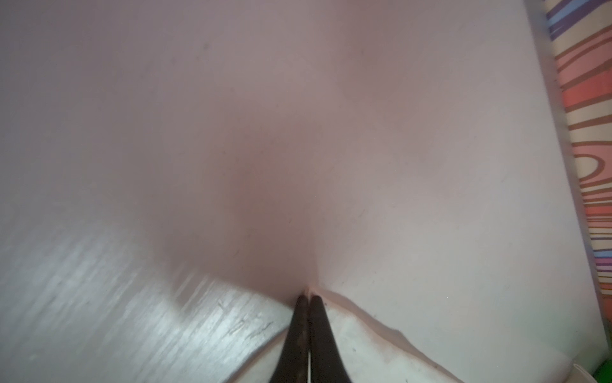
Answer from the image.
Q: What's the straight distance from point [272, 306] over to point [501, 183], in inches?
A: 5.5
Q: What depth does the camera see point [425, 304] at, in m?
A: 0.131
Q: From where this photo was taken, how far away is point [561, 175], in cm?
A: 14.5
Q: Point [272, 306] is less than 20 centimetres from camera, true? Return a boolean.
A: True
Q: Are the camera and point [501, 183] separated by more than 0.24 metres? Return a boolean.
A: False
